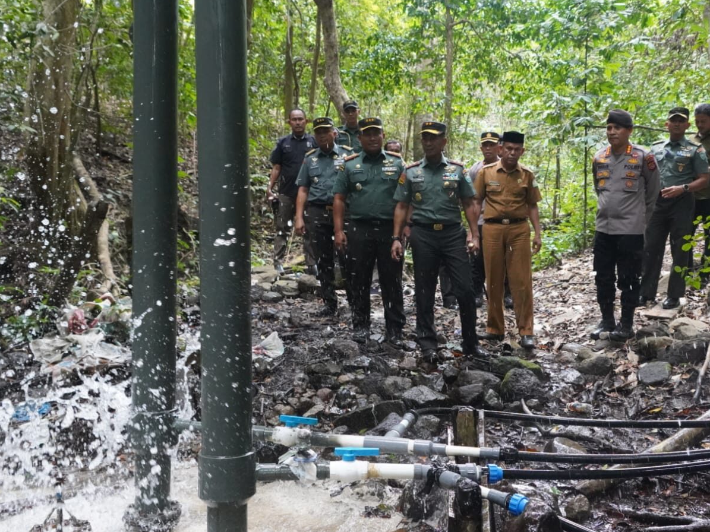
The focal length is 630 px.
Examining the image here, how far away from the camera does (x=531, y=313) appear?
6.11m

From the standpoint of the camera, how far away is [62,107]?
24.7ft

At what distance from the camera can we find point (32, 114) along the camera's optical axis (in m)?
7.42

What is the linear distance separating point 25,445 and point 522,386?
11.0ft

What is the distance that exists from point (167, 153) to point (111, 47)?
6743 millimetres

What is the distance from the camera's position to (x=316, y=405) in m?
4.54

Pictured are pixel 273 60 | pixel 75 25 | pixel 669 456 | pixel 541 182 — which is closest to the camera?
pixel 669 456

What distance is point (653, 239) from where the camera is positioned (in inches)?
257

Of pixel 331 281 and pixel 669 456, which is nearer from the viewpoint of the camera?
pixel 669 456

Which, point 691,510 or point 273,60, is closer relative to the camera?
point 691,510

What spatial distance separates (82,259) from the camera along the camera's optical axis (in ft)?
23.2

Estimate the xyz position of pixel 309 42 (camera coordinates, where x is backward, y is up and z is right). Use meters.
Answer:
(-16.44, 5.78, -1.16)

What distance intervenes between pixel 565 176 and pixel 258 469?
753 inches

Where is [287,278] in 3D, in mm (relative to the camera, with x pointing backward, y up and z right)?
(-9369, -187, -979)

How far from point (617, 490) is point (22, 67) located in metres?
8.14

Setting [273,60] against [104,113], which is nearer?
[104,113]

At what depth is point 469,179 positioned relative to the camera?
577 cm

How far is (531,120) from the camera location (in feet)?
39.0

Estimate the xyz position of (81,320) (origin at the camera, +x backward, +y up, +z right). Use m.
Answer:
(-5.46, -0.46, -2.29)

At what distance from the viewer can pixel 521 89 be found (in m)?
12.1

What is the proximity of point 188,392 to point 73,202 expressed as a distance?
412 cm

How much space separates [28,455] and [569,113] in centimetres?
917

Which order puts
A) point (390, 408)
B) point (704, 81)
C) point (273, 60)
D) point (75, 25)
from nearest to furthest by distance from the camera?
1. point (390, 408)
2. point (75, 25)
3. point (704, 81)
4. point (273, 60)
